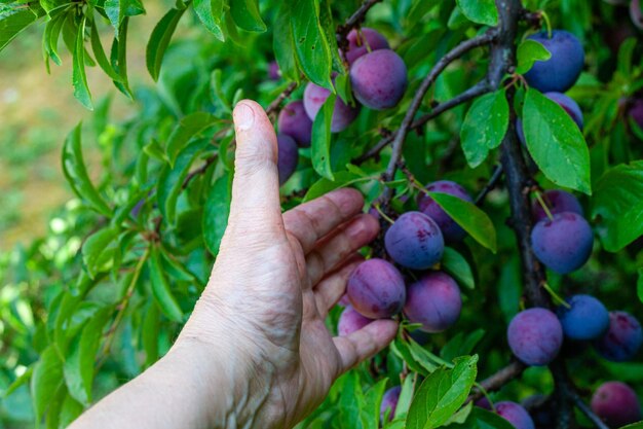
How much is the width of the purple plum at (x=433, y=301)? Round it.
3 cm.
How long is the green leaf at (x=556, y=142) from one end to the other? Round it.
7 cm.
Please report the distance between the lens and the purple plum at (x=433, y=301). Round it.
71 cm.
